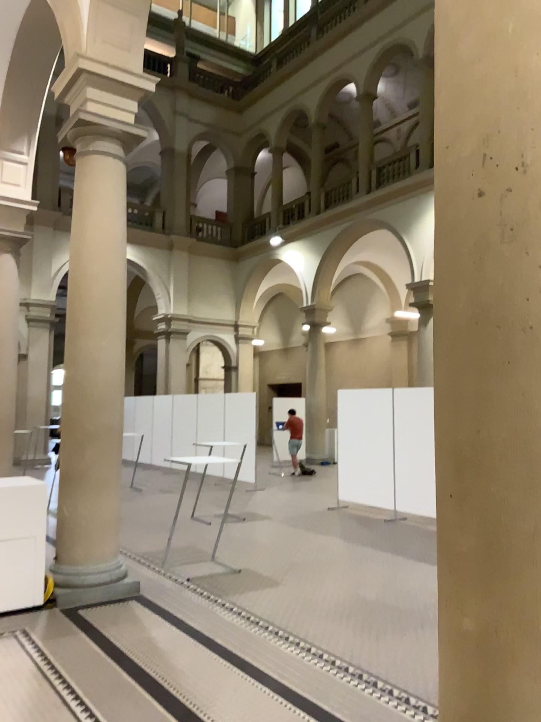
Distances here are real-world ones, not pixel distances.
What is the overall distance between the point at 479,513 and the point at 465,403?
1.11ft

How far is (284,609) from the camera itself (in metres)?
4.65

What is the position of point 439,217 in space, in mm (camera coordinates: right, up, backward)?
(579, 462, -2049)

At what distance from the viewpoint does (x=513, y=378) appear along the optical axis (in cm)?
176

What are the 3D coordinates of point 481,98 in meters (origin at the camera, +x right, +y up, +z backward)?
(0.68, 0.82, -1.93)

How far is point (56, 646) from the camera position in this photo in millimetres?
3928

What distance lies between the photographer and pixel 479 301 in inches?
74.6

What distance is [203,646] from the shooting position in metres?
3.98

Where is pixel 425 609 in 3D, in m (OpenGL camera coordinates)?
(1.21, -1.98, -4.66)

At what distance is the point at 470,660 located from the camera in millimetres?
1828

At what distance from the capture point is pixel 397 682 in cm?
351

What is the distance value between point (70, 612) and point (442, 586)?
3.54 metres

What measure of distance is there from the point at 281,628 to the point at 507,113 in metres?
3.67

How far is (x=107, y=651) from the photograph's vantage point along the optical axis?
152 inches

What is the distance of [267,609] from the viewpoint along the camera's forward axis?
183 inches
